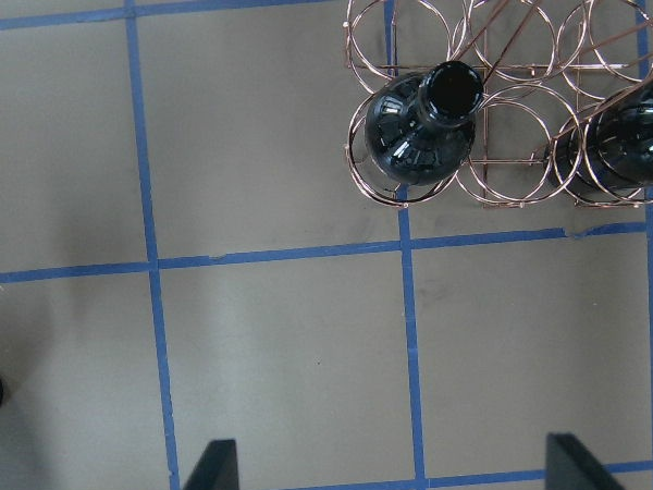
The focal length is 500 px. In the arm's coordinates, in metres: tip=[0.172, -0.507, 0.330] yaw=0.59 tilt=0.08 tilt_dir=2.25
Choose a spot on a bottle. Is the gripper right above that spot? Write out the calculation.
Bottle: at (409, 151)
Spot straight below the gripper: (367, 317)
Gap right in the picture ≈ 0.025 m
Gap up in the picture ≈ 0.124 m
Picture right, in the arm's axes = (cos(yaw), sin(yaw)) = (cos(0.59), sin(0.59)) = (0.831, 0.556)
Picture up, in the arm's axes = (-sin(yaw), cos(yaw)) = (-0.556, 0.831)
Move = gap right · picture right + gap up · picture up = 0.025 · (0.831, 0.556) + 0.124 · (-0.556, 0.831) = (-0.048, 0.117) m
Goal = tip + move = (0.172, -0.507) + (-0.048, 0.117) = (0.124, -0.390) m
Distance to move = √((-0.048)² + 0.117²) = 0.126 m
Lined up (within 0.02 m)? 0.126 ≥ 0.02, so no
